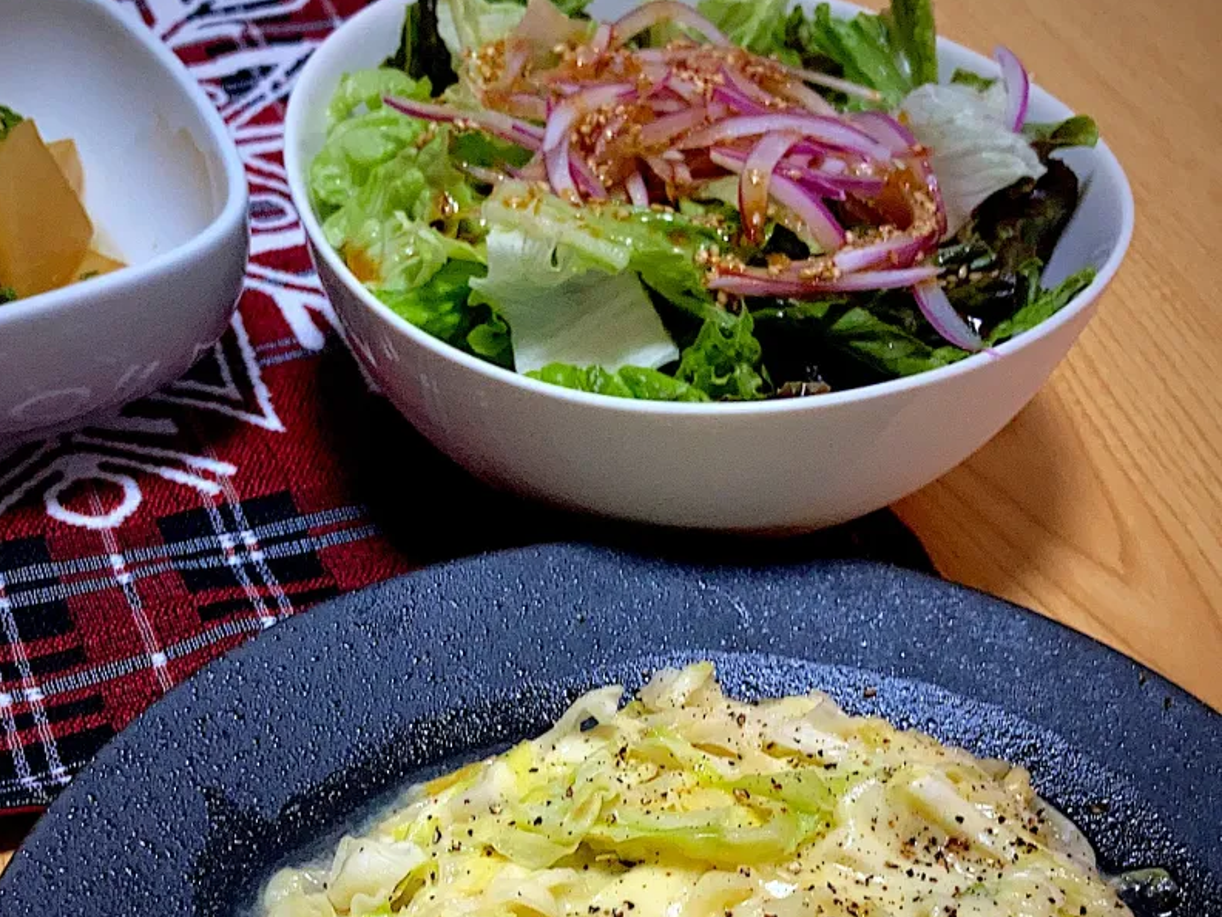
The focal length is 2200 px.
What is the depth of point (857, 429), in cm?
41.1
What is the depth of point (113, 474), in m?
0.480
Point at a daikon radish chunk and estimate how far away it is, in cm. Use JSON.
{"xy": [33, 215], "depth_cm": 48.3}
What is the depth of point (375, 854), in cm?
37.6
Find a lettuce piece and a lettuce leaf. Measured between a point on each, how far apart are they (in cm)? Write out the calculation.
Lettuce piece: pixel (616, 240), depth ≈ 42.5 cm
Lettuce leaf: pixel (389, 187), depth ≈ 45.2 cm
Gap across the image ≈ 4.8 cm
Depth gap = 45.2 - 42.5 = 2.7 cm
Straight-line distance = sqrt(gap across the image^2 + depth gap^2) = sqrt(4.8^2 + 2.7^2) = 5.5 cm
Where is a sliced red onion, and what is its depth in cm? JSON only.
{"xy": [818, 283], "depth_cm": 42.7}
